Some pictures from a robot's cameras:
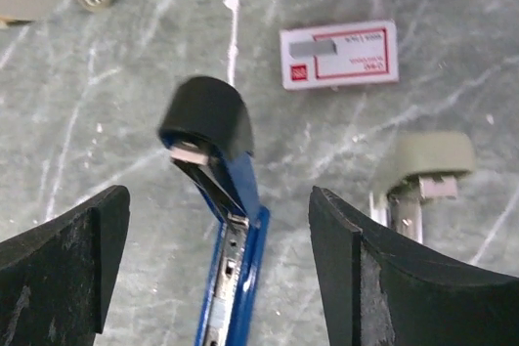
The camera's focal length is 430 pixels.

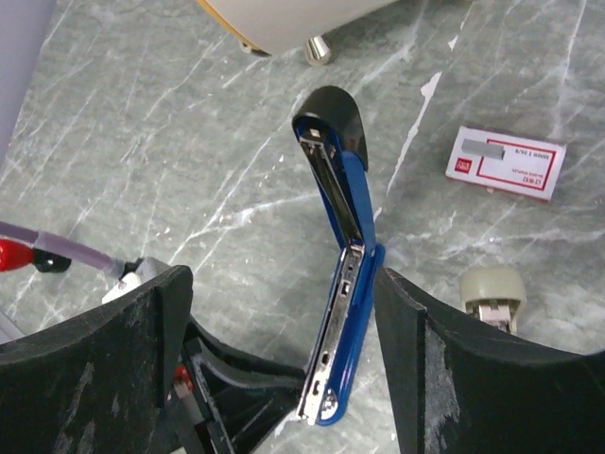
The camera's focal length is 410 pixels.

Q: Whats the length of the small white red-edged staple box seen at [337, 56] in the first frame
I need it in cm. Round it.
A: It's about 7 centimeters long.
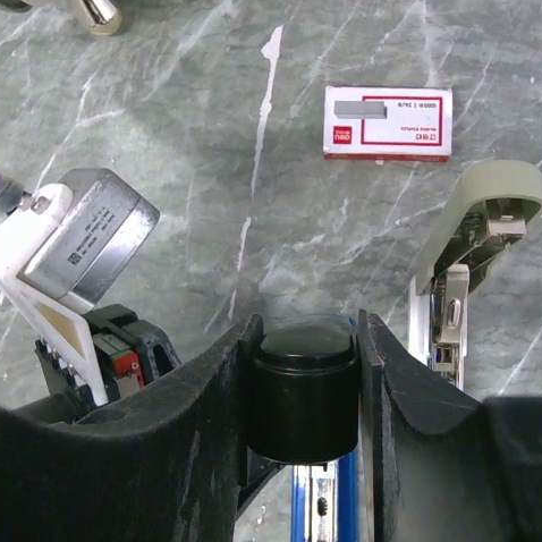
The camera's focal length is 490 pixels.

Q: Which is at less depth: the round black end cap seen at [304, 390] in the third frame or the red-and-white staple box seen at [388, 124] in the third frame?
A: That's the round black end cap.
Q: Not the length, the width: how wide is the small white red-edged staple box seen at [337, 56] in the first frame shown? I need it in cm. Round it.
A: Maybe 4 centimeters.
